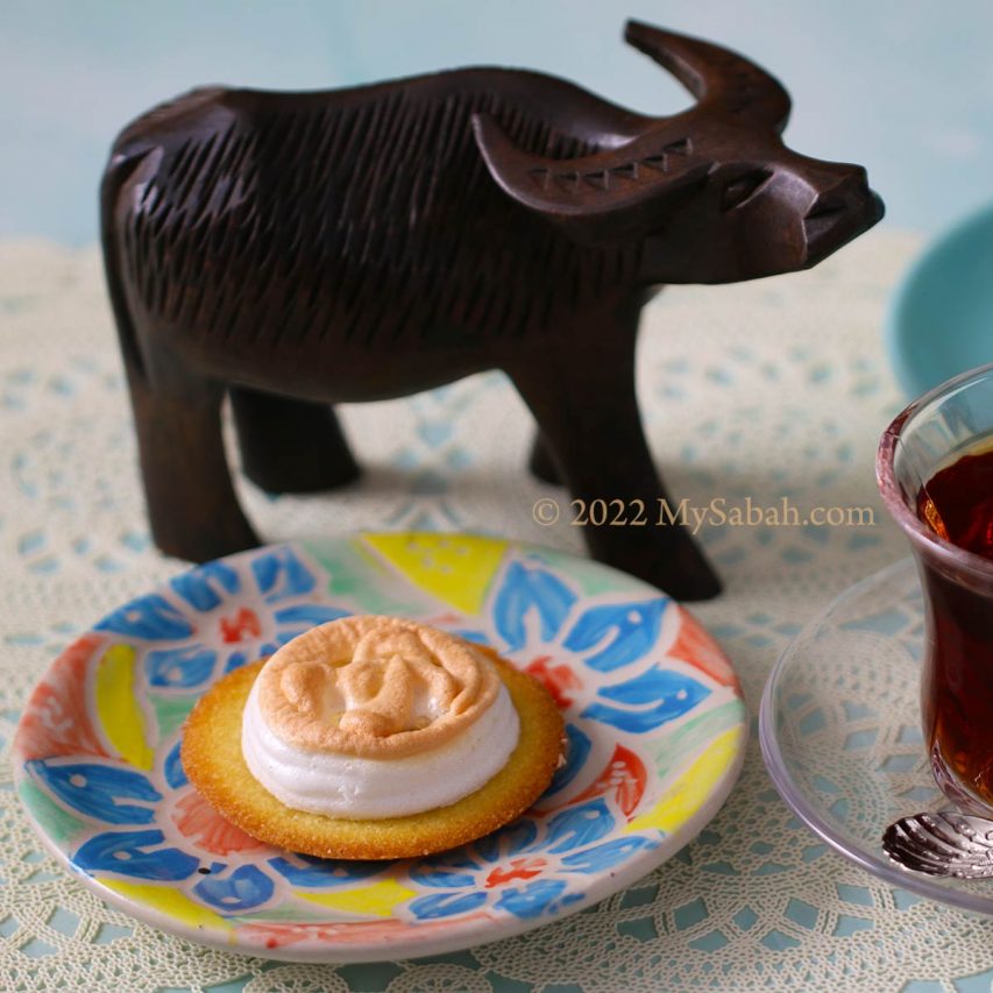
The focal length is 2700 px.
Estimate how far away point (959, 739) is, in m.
0.478
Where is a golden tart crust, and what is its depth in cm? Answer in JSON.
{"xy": [382, 834], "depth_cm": 47.6}
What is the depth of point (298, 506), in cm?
60.1
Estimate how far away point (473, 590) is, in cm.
54.7
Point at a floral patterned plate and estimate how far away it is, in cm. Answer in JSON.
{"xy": [419, 903], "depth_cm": 46.5}
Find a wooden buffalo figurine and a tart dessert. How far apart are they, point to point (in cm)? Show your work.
Wooden buffalo figurine: pixel (441, 267), depth ≈ 52.0 cm
Tart dessert: pixel (373, 742), depth ≈ 47.6 cm
Difference across the image ≈ 8.8 cm
Depth difference = 52.0 - 47.6 = 4.4 cm
Straight-line distance = √(difference across the image² + depth difference²) = √(8.8² + 4.4²) = 9.8 cm
